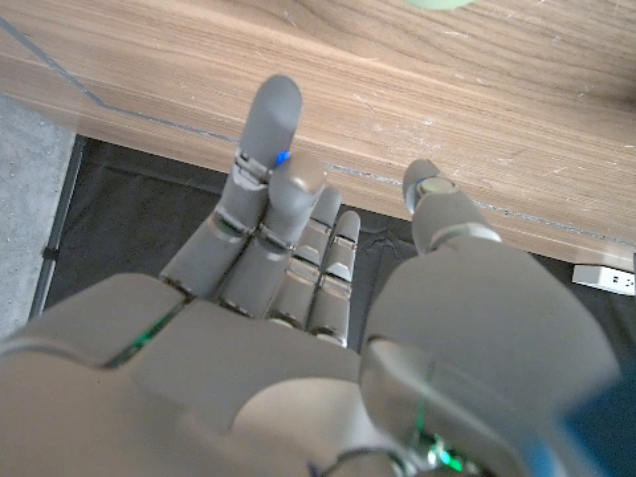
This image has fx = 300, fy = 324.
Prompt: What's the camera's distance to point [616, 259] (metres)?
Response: 0.654 metres or so.

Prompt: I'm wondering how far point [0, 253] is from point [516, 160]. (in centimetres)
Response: Best guess: 90.0 centimetres.

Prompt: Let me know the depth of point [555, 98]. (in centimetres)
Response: That's 22.7 centimetres.

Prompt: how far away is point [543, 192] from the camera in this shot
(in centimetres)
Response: The depth is 39.8 centimetres.

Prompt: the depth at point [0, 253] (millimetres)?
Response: About 576 millimetres from the camera.

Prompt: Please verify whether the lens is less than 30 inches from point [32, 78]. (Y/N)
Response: Y

